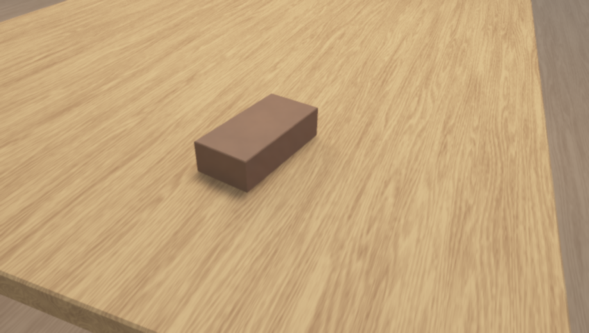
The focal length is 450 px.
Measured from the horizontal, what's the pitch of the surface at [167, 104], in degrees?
0

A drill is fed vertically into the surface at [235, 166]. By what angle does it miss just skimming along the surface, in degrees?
0

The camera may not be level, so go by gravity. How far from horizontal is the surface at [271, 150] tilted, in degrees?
90

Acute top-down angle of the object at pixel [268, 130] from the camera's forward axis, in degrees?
32

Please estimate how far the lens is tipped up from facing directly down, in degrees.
55

